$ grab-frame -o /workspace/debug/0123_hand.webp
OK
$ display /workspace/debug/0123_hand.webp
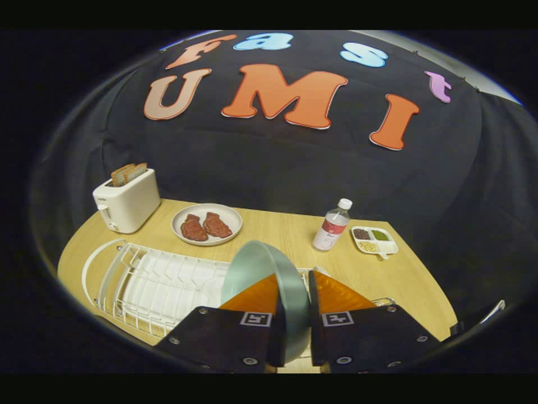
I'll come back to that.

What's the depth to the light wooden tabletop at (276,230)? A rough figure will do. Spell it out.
twenty-one inches
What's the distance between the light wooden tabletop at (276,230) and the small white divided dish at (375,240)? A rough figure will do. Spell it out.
thirteen inches
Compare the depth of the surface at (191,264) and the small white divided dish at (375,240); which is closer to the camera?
the surface at (191,264)
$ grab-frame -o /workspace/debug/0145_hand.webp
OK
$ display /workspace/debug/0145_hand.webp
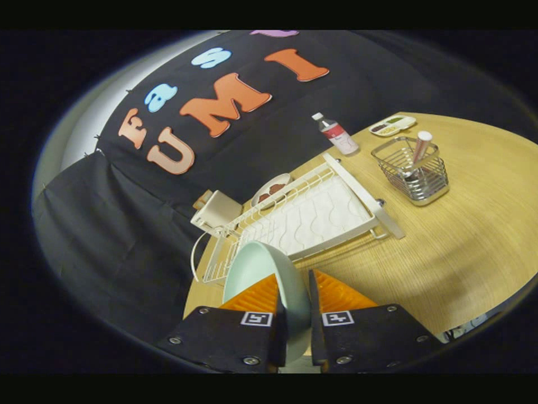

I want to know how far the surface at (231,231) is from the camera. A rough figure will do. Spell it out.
twenty-three inches
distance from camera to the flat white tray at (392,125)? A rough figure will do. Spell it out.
sixteen inches
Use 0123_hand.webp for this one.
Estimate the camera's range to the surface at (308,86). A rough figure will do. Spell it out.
eighteen inches
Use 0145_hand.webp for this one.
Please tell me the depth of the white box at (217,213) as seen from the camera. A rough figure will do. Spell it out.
twenty-seven inches
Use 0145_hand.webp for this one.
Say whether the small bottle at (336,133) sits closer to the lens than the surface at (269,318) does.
no
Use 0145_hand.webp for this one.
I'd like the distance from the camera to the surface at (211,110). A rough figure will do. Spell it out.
twenty-eight inches
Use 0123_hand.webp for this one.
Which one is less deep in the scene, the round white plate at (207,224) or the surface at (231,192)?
the round white plate at (207,224)
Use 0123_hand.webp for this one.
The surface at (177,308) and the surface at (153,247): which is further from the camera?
the surface at (153,247)
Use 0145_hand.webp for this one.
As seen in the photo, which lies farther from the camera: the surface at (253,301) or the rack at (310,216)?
the rack at (310,216)
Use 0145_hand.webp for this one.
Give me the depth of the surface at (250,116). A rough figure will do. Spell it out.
twenty-eight inches
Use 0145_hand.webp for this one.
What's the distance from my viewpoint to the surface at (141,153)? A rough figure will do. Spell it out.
thirty-five inches
